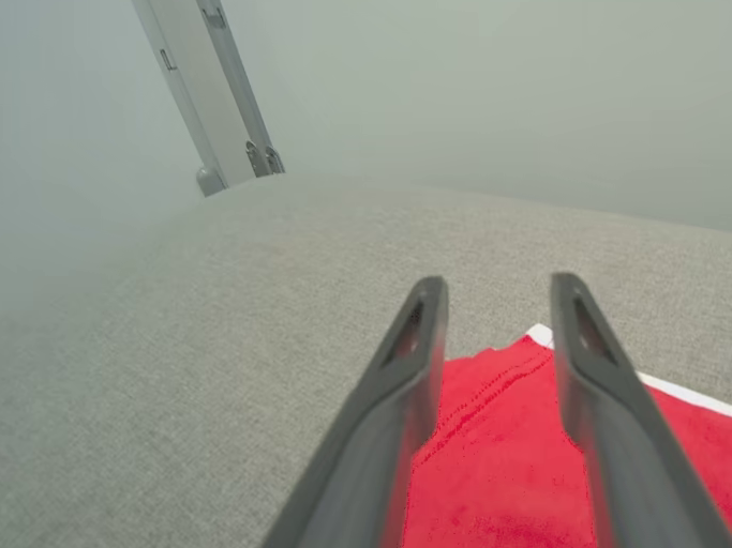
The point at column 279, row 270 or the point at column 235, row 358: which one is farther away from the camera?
point at column 279, row 270
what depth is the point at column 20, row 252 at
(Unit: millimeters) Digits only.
904
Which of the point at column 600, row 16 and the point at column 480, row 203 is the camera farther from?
point at column 600, row 16
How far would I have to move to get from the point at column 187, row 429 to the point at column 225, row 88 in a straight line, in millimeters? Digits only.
927
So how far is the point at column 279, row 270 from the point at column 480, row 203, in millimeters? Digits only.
176
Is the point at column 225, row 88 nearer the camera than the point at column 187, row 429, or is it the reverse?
point at column 187, row 429
